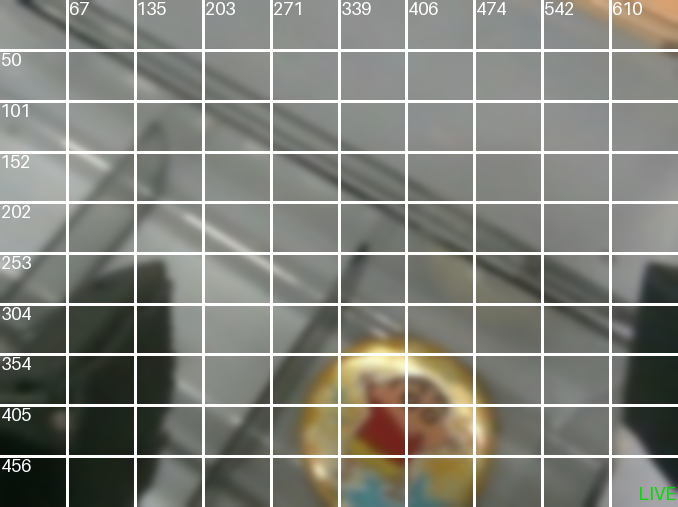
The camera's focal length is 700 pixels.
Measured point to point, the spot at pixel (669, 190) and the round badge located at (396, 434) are 106 millimeters apart.
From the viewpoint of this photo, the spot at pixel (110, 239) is 174 millimeters away.
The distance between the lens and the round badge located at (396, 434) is 160 millimeters.
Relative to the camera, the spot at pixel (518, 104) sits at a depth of 207 millimeters.
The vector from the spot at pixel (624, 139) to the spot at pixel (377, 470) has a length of 120 millimeters.
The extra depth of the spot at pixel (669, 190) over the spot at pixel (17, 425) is 132 millimeters.
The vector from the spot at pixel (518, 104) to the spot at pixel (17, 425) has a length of 176 millimeters.
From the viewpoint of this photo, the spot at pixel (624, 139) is 203 millimeters away.
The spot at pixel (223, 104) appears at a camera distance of 150 millimeters.
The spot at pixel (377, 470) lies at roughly 157 millimeters from the camera.
